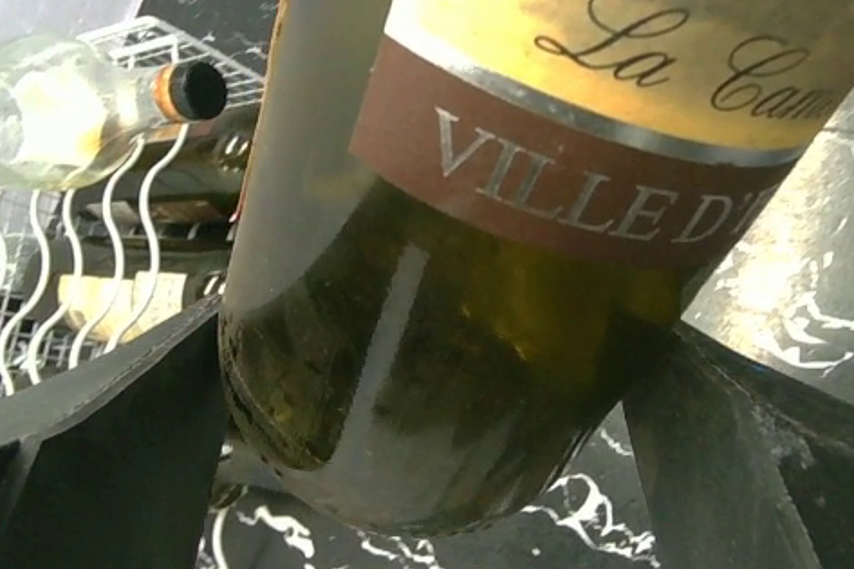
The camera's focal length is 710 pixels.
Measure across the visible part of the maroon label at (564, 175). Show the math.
Real size: about 4.9 cm
Endpoints: (361, 111), (742, 231)
Apparent size = sqrt((742 - 361)^2 + (231 - 111)^2) = 399 px
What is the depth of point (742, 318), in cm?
32.4
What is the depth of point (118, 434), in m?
0.089
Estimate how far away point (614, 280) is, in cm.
8.5
